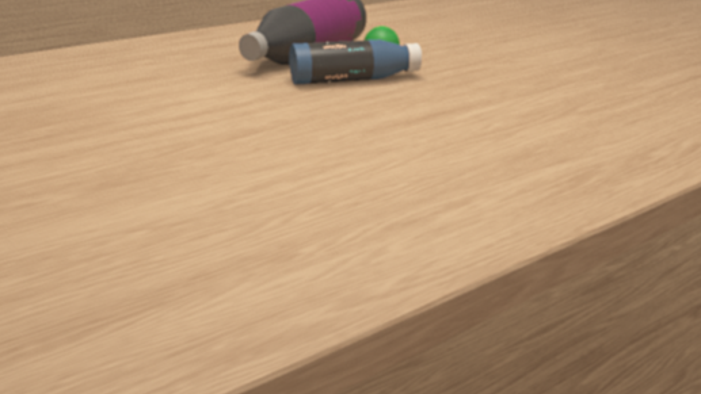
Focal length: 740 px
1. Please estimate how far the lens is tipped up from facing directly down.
~65 deg
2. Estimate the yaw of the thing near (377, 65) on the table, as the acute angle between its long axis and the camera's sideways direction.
~16 deg
